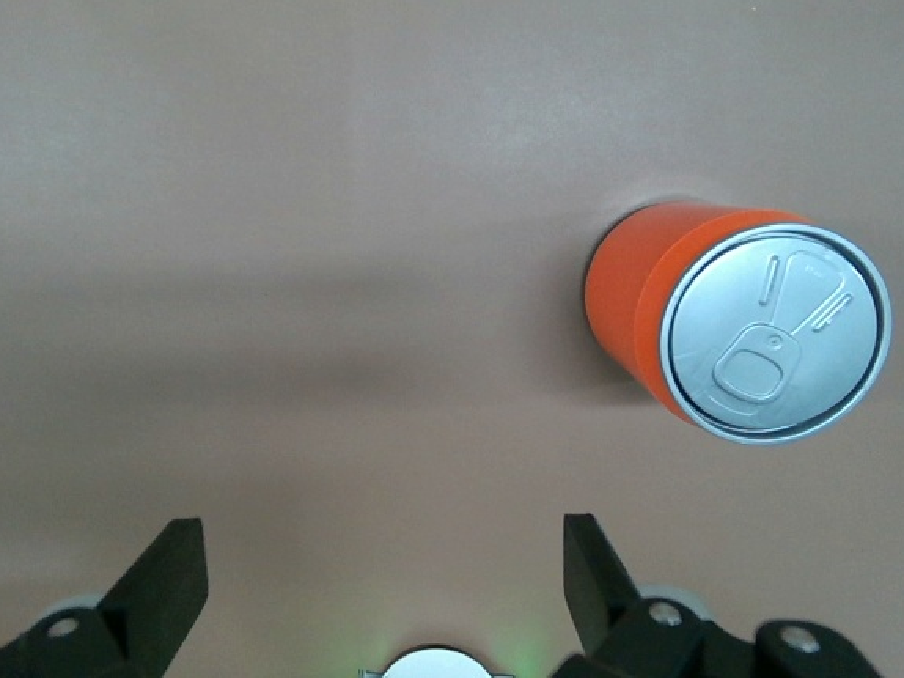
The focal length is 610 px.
[request] How far off is the orange can at (747, 315) from whoever took this picture? A rough figure will do.
[reply] Roughly 445 mm.
[request] Tell me the width of the orange can at (747, 315) in the real world. A rough figure will do.
[reply] It measures about 171 mm.
[request] What's the overall length of the orange can at (747, 315)? A rough figure will do.
[reply] I'd put the orange can at (747, 315) at 256 mm.
